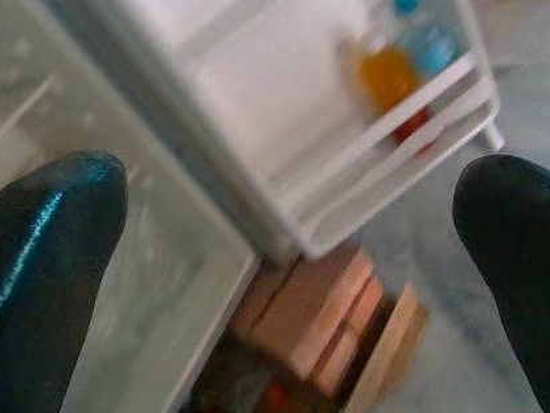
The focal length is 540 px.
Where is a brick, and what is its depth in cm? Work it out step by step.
Pixel: (307, 310)
Edge pixels: (278, 357), (350, 245)
Span in the image = √((350 - 278)² + (357 - 245)²) = 133 px
Actual span ≈ 19.2 cm
Distance = focal length · actual span / span in the image = 540 · 19.2 / 133 = 78.0 cm
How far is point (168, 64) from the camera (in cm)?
57.6
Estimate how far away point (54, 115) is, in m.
0.70
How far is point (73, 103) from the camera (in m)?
0.67
